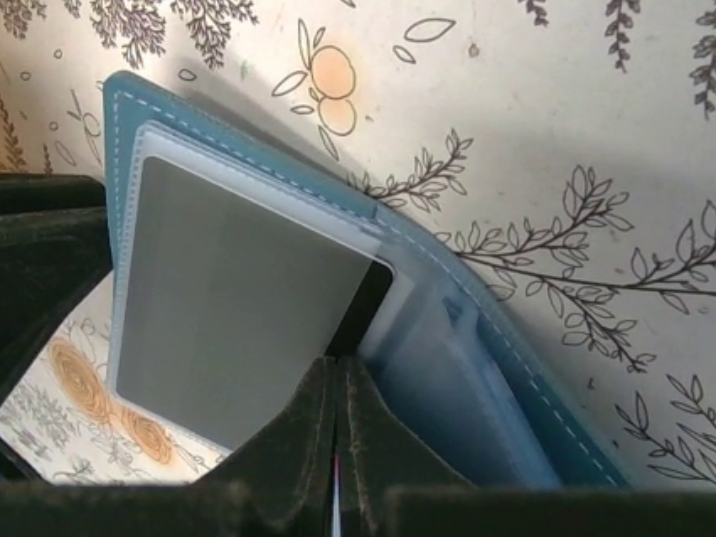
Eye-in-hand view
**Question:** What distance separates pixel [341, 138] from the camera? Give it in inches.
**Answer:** approximately 5.0 inches

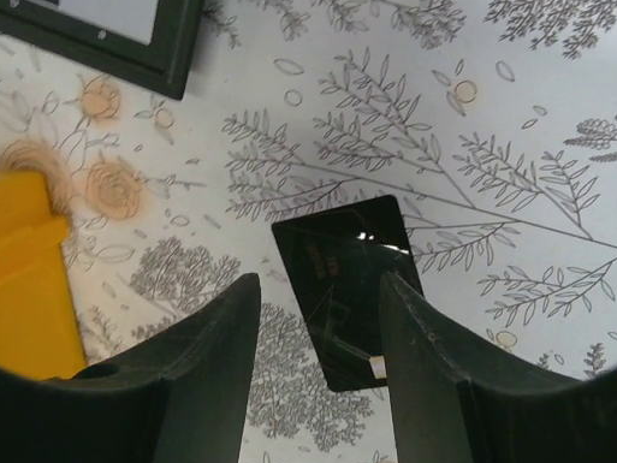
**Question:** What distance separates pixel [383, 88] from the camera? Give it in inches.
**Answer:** approximately 6.6 inches

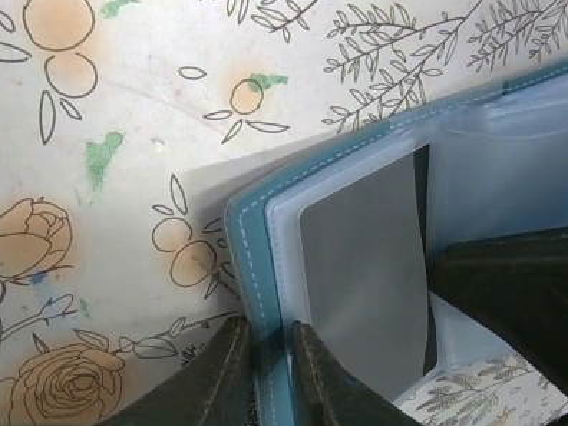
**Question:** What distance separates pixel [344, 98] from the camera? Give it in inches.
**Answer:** approximately 5.8 inches

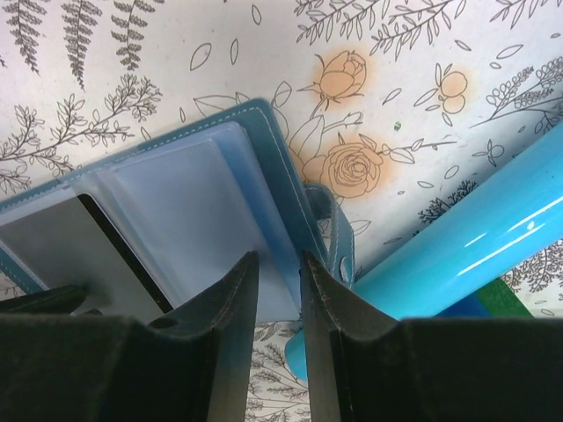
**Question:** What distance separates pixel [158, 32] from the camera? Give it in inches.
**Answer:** approximately 5.1 inches

